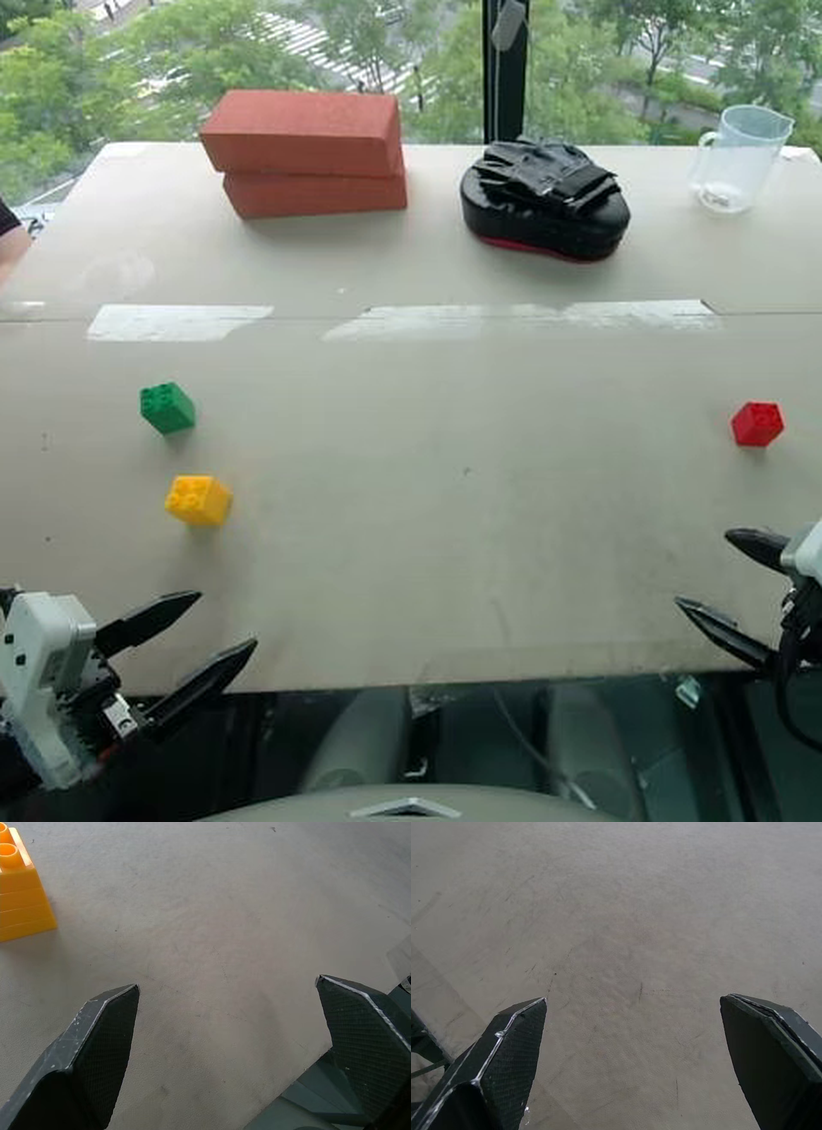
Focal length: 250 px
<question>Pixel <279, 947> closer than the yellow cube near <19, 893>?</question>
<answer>No</answer>
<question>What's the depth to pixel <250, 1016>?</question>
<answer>132 mm</answer>
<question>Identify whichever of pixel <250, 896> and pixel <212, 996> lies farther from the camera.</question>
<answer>Pixel <250, 896></answer>
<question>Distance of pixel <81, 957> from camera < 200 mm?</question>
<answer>Yes</answer>
